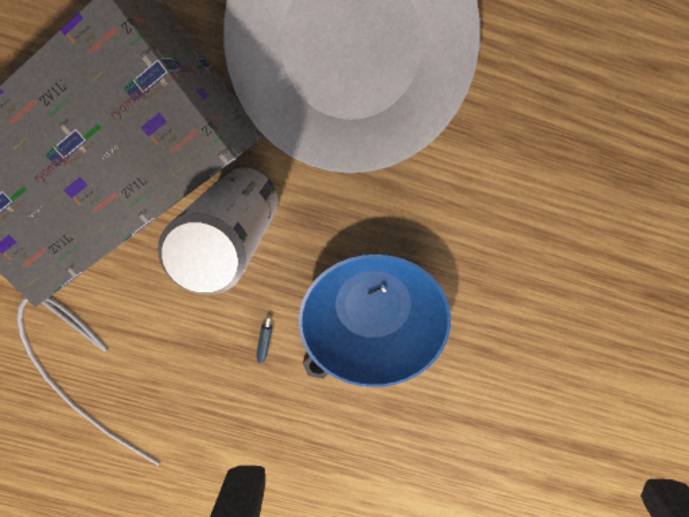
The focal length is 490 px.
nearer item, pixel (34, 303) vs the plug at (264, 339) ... Pixel (34, 303)
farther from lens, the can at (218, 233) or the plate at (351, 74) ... The plate
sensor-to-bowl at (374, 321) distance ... 450 millimeters
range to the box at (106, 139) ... 302 millimeters
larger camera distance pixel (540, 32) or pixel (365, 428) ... Pixel (365, 428)
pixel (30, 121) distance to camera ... 299 millimeters
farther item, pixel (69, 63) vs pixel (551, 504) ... Pixel (551, 504)
